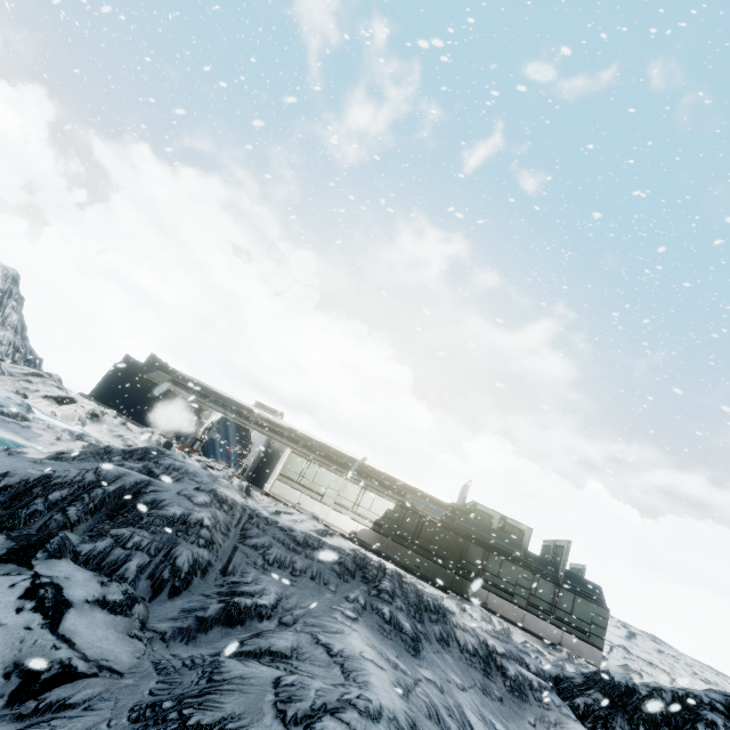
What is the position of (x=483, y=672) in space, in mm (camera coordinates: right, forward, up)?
(1768, 5465, -4602)

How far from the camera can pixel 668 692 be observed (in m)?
7.48

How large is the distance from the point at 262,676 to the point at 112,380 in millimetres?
27357

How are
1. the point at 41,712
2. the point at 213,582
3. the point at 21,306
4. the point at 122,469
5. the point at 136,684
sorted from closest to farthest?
the point at 41,712, the point at 136,684, the point at 213,582, the point at 122,469, the point at 21,306

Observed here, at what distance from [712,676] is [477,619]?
3473 cm

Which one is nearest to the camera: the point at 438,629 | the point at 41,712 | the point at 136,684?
the point at 41,712

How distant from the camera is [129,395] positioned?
79.2 ft

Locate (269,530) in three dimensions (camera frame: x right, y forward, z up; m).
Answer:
(-1.51, 5.79, -2.63)

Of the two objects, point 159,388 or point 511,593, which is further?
point 159,388

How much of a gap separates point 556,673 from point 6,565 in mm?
11188

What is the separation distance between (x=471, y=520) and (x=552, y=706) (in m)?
15.0

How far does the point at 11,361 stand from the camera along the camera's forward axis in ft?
68.5

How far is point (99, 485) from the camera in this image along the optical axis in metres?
4.71

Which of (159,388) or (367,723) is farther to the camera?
(159,388)

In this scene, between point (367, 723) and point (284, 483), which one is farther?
point (284, 483)

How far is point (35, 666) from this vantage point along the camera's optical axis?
8.11 ft

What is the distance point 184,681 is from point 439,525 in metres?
18.9

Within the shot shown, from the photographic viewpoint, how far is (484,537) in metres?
18.9

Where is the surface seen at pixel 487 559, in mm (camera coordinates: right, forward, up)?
(6325, 18828, -10032)

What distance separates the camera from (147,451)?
725 cm

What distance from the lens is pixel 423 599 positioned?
20.0 ft

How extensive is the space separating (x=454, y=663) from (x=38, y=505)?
5808mm

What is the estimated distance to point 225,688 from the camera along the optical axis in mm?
2543
